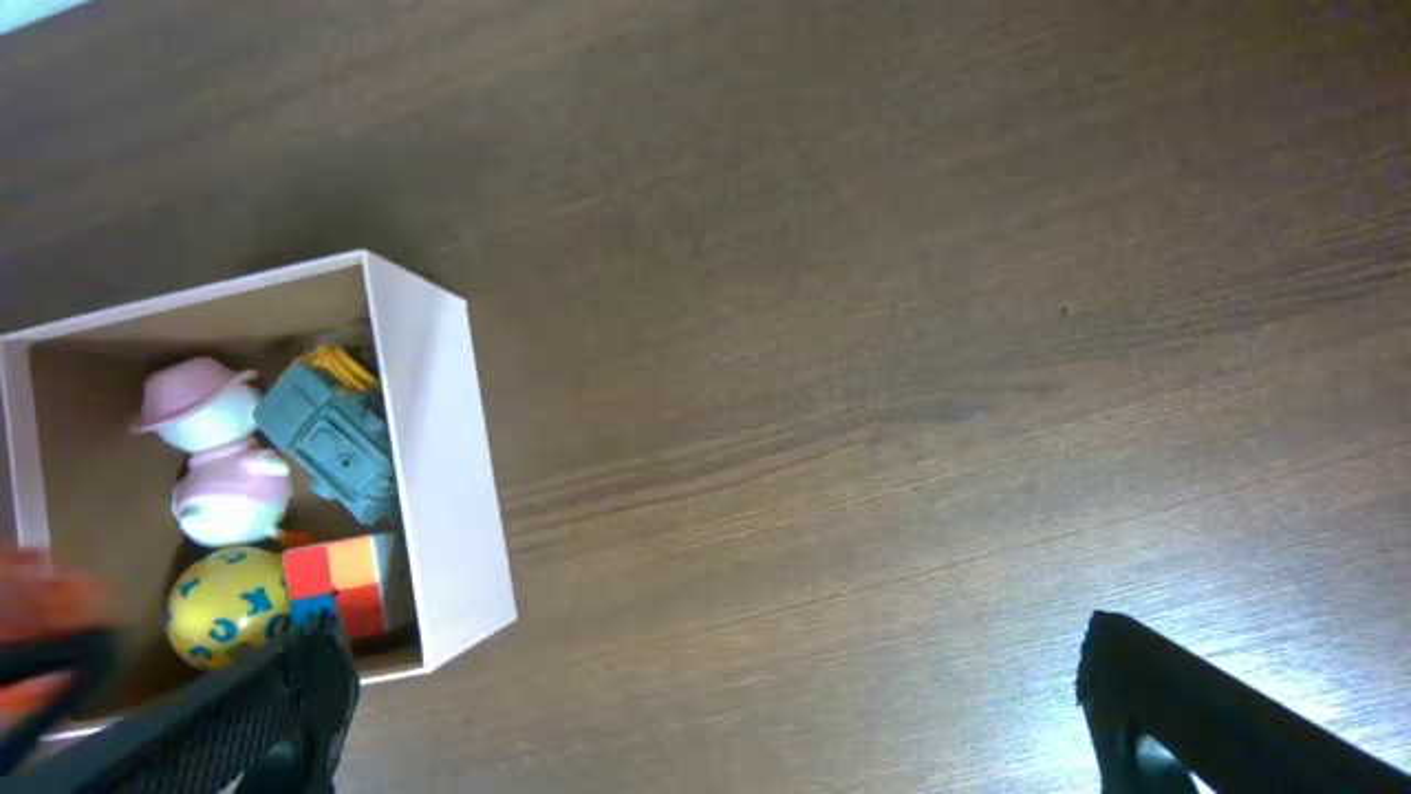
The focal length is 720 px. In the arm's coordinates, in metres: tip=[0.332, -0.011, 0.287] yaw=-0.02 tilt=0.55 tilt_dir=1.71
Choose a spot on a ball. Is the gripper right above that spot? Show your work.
Ball: at (228, 603)
Spot straight below the gripper: (756, 518)
Gap right in the picture ≈ -0.261 m
Gap up in the picture ≈ -0.041 m
Picture right, in the arm's axes = (cos(yaw), sin(yaw)) = (cos(-0.02), sin(-0.02)) = (1.000, -0.020)
Picture up, in the arm's axes = (-sin(yaw), cos(yaw)) = (0.020, 1.000)
Move = gap right * picture right + gap up * picture up = -0.261 * (1.000, -0.020) + (-0.041) * (0.020, 1.000) = (-0.262, -0.036) m
New position = tip + move = (0.332, -0.011) + (-0.262, -0.036) = (0.070, -0.047) m
Distance to move = sqrt((-0.262)^2 + (-0.036)^2) = 0.264 m
Lined up (within 0.02 m)? 0.264 >= 0.02, so no
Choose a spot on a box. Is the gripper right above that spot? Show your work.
Box: at (91, 473)
Spot straight below the gripper: (756, 518)
Gap right in the picture ≈ -0.337 m
Gap up in the picture ≈ 0.023 m
Picture right, in the arm's axes = (cos(yaw), sin(yaw)) = (cos(-0.02), sin(-0.02)) = (1.000, -0.020)
Picture up, in the arm's axes = (-sin(yaw), cos(yaw)) = (0.020, 1.000)
Move = gap right * picture right + gap up * picture up = -0.337 * (1.000, -0.020) + 0.023 * (0.020, 1.000) = (-0.337, 0.030) m
New position = tip + move = (0.332, -0.011) + (-0.337, 0.030) = (-0.005, 0.019) m
Distance to move = sqrt((-0.337)^2 + 0.030^2) = 0.338 m
Lined up (within 0.02 m)? 0.338 >= 0.02, so no
